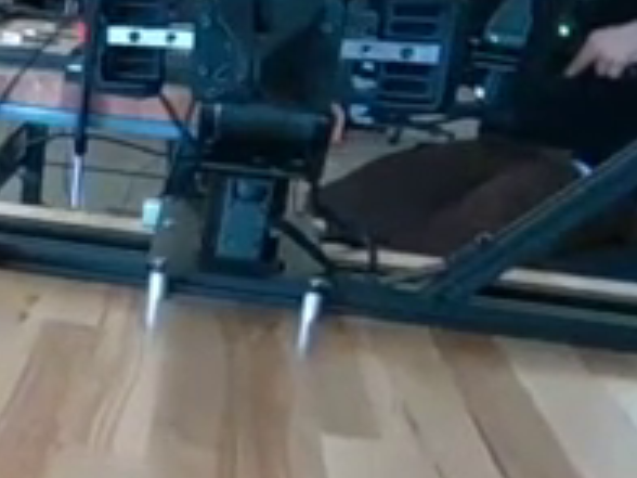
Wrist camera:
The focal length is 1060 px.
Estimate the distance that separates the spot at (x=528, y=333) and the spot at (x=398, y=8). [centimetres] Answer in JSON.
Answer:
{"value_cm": 29.7}
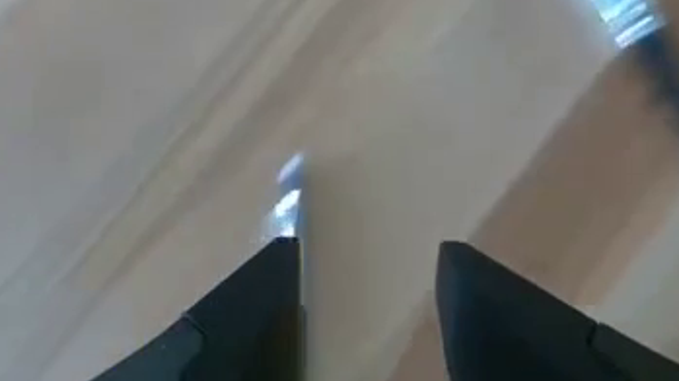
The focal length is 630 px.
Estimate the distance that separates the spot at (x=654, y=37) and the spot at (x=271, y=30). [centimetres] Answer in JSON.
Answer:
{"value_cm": 11.7}
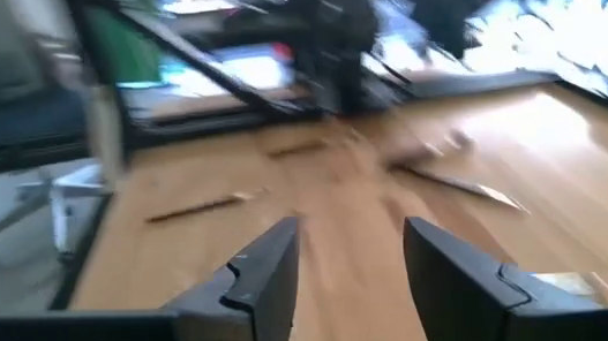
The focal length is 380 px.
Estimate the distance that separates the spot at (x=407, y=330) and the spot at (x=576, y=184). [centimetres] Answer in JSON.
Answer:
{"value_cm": 28.3}
